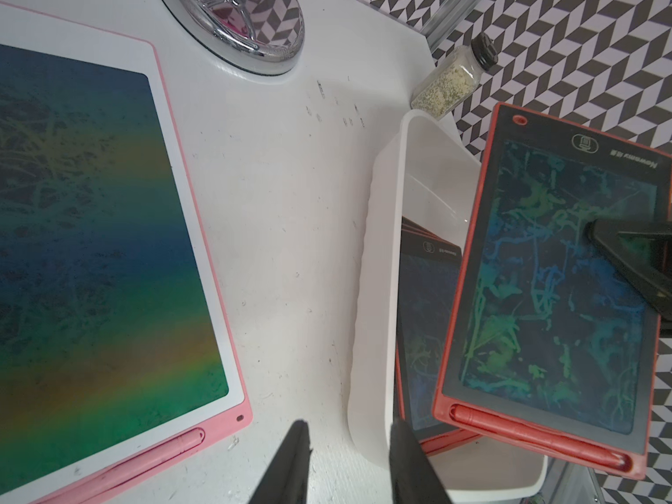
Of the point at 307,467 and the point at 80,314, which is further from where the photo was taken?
the point at 80,314

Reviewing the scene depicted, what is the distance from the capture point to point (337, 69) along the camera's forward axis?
15.60 inches

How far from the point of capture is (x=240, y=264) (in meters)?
0.235

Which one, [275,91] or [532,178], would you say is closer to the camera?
[532,178]

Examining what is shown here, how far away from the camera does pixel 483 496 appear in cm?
23.6

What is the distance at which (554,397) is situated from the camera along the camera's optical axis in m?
0.179

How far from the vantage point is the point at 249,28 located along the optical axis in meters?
0.294

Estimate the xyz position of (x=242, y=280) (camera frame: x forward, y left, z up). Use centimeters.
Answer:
(23.2, 7.4, -2.2)

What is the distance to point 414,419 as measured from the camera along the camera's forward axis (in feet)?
0.876

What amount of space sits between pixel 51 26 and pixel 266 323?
0.774 feet

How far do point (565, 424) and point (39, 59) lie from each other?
0.387m

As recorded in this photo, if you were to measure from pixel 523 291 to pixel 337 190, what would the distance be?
0.200 metres

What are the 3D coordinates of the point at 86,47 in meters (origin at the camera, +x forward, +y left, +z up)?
(0.211, 0.173, 0.132)

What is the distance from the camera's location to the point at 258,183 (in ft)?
0.882

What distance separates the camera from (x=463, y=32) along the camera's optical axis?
59.9 cm

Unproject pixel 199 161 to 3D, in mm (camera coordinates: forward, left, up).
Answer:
(239, 109, 67)

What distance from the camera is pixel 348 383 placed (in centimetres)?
26.5

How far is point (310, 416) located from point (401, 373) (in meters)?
0.093

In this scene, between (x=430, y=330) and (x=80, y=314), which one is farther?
(x=430, y=330)

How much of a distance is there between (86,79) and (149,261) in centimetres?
12.4

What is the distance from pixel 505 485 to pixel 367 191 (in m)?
0.307

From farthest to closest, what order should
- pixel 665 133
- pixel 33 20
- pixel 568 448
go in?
pixel 665 133 → pixel 33 20 → pixel 568 448

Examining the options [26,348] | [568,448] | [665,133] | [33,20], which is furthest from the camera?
[665,133]
